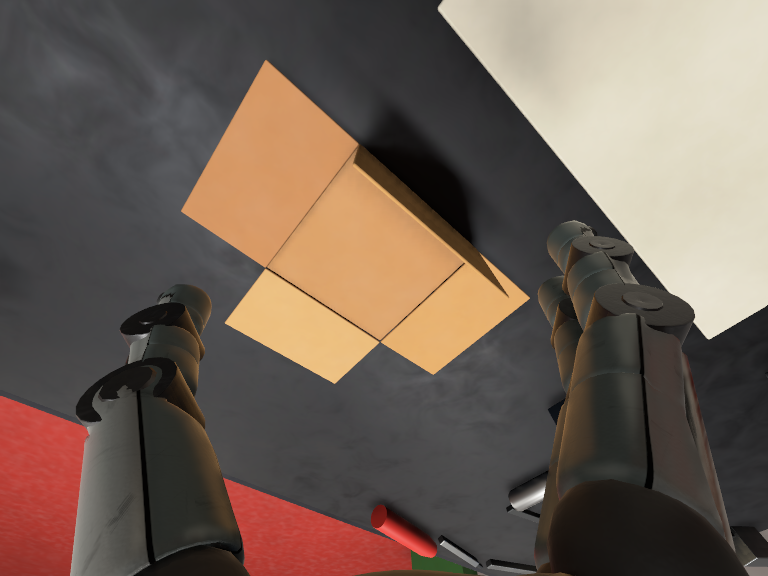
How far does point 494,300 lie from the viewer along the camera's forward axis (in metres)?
0.40

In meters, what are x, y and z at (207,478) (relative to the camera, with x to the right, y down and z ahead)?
(-0.032, 0.034, 0.058)

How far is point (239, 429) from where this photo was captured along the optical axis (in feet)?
1.69

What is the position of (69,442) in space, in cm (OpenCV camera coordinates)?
(-179.3, 88.1, 184.2)

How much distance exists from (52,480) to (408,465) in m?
2.72

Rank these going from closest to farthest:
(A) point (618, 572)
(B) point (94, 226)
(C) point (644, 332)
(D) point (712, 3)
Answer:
1. (A) point (618, 572)
2. (C) point (644, 332)
3. (D) point (712, 3)
4. (B) point (94, 226)

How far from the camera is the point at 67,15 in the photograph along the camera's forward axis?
0.25 m

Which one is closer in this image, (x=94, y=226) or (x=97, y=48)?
(x=97, y=48)

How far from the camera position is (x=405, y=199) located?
0.26 m

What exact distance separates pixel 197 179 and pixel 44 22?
0.484 ft

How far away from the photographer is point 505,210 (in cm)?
34.4

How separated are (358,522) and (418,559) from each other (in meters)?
2.41

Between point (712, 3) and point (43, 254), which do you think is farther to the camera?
point (43, 254)

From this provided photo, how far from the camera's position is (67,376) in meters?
0.45

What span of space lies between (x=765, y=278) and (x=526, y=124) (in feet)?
1.18

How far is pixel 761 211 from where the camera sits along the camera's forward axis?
1.119 feet

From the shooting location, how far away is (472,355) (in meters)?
0.45

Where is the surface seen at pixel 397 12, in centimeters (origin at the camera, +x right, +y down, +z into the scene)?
(1.1, -22.0, 25.8)

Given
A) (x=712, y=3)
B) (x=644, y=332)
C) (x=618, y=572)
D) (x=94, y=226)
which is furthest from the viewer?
(x=94, y=226)

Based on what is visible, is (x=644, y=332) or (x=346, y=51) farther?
(x=346, y=51)

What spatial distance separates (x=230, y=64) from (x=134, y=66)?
0.08 meters

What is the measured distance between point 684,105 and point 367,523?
828 millimetres

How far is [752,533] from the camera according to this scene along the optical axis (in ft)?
2.38
